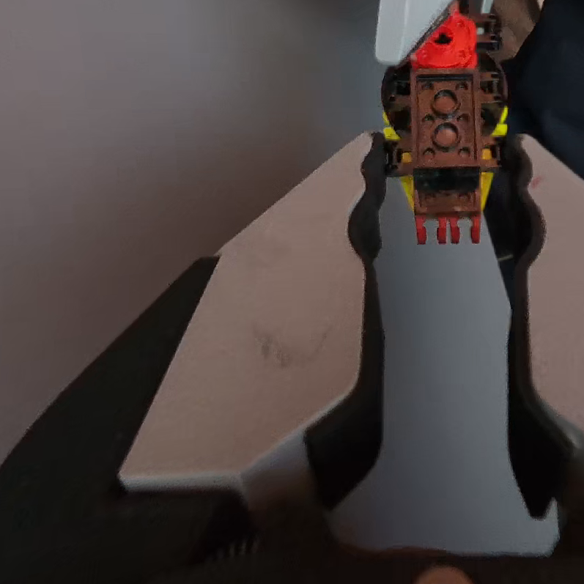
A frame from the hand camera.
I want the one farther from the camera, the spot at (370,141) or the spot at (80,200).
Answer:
The spot at (80,200)
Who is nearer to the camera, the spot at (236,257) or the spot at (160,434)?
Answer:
The spot at (160,434)
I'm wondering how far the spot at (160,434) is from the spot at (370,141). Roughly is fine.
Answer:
Approximately 0.07 m
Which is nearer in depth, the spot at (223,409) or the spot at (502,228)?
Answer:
The spot at (223,409)
